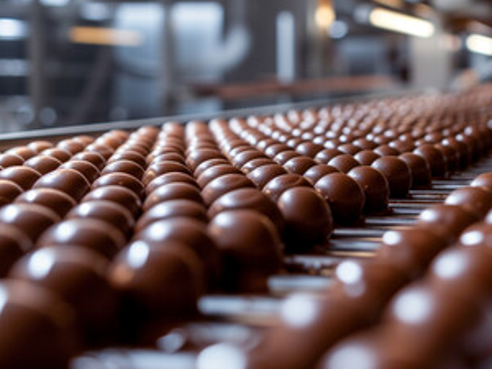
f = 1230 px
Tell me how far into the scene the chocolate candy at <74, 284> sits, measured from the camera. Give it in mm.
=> Around 287 millimetres.
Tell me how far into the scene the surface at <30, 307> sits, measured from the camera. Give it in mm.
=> Around 262 millimetres.
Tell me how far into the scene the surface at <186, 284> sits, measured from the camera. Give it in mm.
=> Around 307 millimetres.
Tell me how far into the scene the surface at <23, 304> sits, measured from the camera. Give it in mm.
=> Around 262 millimetres.
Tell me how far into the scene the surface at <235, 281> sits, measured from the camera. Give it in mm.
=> Around 342 millimetres.
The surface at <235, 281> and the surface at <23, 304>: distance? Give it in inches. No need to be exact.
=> Around 3 inches, point to point.
